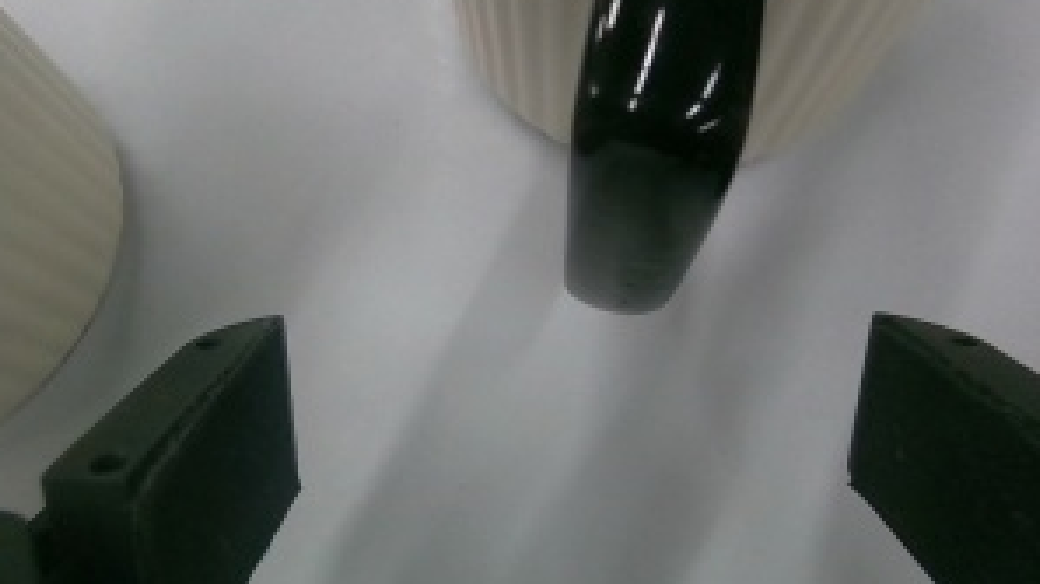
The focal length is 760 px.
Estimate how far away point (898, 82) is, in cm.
15.1
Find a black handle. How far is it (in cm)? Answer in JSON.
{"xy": [663, 106], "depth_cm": 6.1}
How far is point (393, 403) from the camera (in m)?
0.14
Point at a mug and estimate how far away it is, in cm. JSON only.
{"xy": [684, 19], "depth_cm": 6.1}
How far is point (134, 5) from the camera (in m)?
0.17
